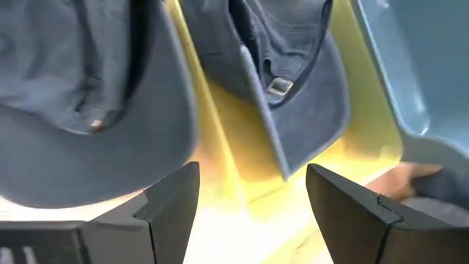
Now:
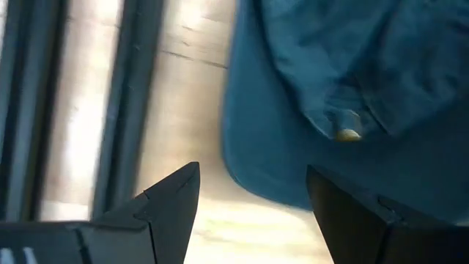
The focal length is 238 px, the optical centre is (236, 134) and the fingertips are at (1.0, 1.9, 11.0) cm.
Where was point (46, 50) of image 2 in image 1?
out of view
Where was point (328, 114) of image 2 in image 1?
[82, 118]
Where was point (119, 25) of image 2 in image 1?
out of view
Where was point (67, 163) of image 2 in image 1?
out of view
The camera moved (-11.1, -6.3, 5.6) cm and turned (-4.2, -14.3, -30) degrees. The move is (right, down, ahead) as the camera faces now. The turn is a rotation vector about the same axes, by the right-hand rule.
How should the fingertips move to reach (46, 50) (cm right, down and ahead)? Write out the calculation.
Same point in image 1: out of view, so can't triangulate
Depth by eye ≈ 12.8 cm
Right of the camera = (x − centre x) × depth ÷ focal length = (46 − 236) × 12.8 ÷ 238 = -10.2 cm
Down from the camera = (y − centre y) × depth ÷ focal length = (50 − 134) × 12.8 ÷ 238 = -4.5 cm
From the fingertips = (right, down, depth) − fingertips = (-10.2, -4.5, 12.8) − (1.0, 1.9, 11.0) = (-11.2, -6.4, 1.8) cm
Would closing now pinch that exact spot? no
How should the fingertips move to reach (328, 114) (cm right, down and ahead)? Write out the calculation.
Same point in image 1: (82, 118)
Lens distortion: small
With the camera's turn undone = (82, 118) rotated by (4.2, 14.3, 30) degrees = (181, 50)
Parallax in x = 181 − 328 = -147 px
Pixels from centre = 181 − 236 = -55 px
Depth = (focal length × move right − pixels from centre × move ahead) ÷ parallax = (238 × (-11.1) − (-55) × 5.6) ÷ (-147) = (-2641.8 − (-308)) ÷ (-147) = -2333.8 ÷ (-147) = 15.9 cm
Right of the camera = (x − centre x) × depth ÷ focal length = (328 − 236) × 15.9 ÷ 238 = 6.1 cm
Down from the camera = (y − centre y) × depth ÷ focal length = (114 − 134) × 15.9 ÷ 238 = -1.3 cm
From the fingertips = (right, down, depth) − fingertips = (6.1, -1.3, 15.9) − (1.0, 1.9, 11.0) = (5.1, -3.2, 4.9) cm
Would closing now pinch that exact spot? no
